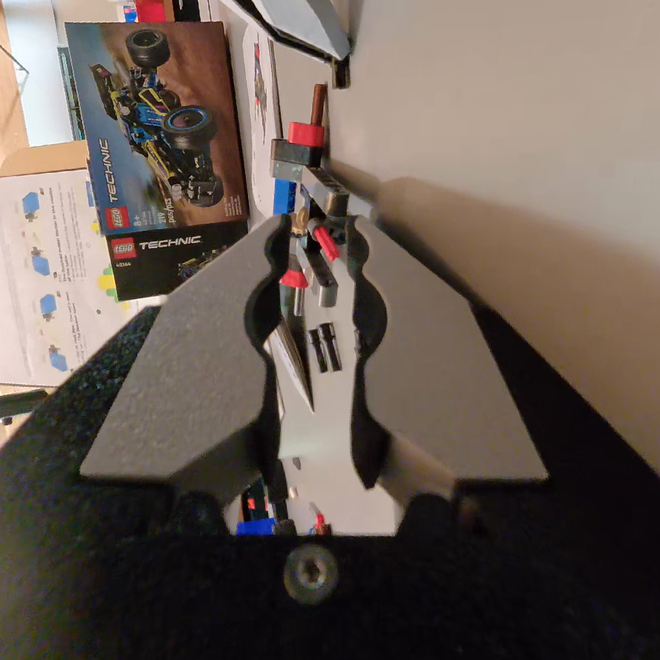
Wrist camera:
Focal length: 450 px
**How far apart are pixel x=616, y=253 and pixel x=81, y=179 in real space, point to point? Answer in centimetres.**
approx. 59.5cm

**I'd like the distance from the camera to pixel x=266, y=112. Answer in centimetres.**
approx. 27.6cm

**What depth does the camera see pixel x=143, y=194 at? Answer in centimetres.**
approx. 41.1cm

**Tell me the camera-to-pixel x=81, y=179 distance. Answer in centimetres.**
approx. 51.5cm

